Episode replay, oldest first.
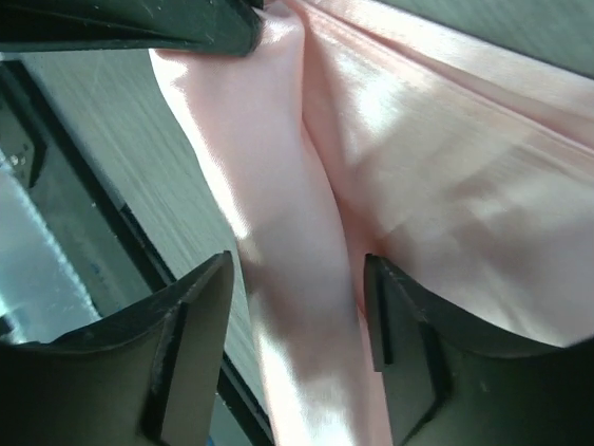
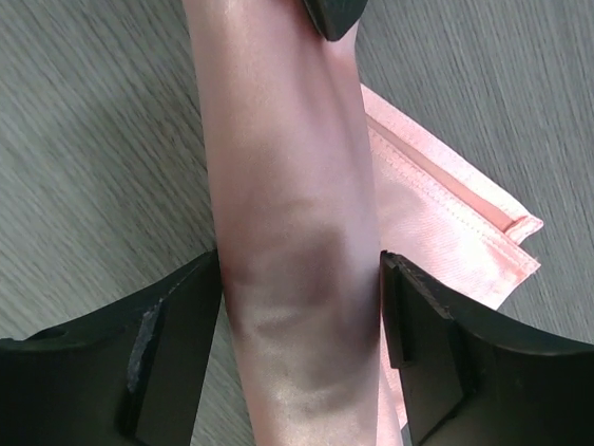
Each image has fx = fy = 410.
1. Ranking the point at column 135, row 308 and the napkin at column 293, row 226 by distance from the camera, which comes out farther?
napkin at column 293, row 226
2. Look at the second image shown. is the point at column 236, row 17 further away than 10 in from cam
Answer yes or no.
no
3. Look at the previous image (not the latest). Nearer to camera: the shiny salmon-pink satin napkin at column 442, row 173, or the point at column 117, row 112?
shiny salmon-pink satin napkin at column 442, row 173
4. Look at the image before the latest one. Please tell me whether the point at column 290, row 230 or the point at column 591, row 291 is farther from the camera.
point at column 290, row 230
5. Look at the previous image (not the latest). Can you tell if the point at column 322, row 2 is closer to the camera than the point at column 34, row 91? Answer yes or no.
yes
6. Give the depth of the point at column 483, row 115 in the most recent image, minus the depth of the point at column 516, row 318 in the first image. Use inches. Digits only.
1.4
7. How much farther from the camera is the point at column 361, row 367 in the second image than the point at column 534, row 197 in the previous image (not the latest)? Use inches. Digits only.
0.9
